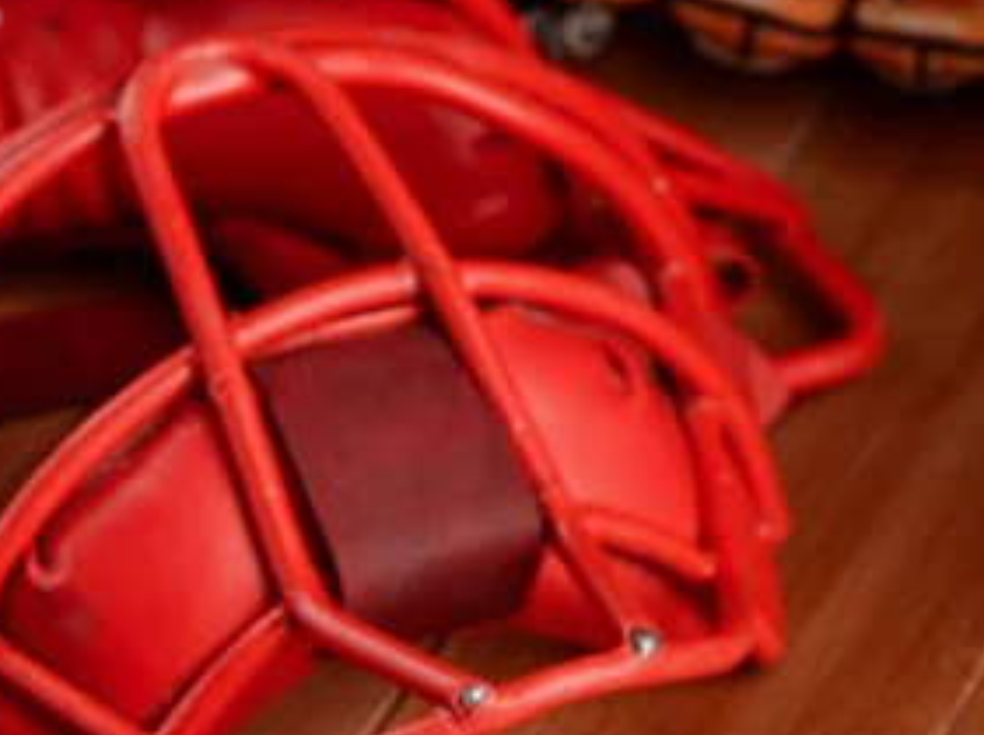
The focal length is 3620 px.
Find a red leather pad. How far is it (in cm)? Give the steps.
Pixel: (404, 481)
Endpoints: (323, 344), (488, 621)
Apparent size = √((488 - 323)² + (621 - 344)²) = 322 px
Real size ≈ 6.1 cm
Depth = focal length × real size / apparent size = 3620 × 6.1 / 322 = 68.6 cm
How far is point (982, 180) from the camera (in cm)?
84.5
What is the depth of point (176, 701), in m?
0.688
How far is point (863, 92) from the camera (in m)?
0.875
